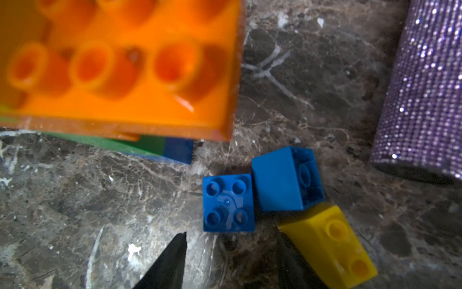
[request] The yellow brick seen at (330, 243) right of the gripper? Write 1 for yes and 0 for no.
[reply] 1
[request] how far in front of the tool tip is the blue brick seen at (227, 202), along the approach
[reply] about 1.2 cm
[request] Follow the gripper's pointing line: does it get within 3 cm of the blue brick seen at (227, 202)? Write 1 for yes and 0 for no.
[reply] 1
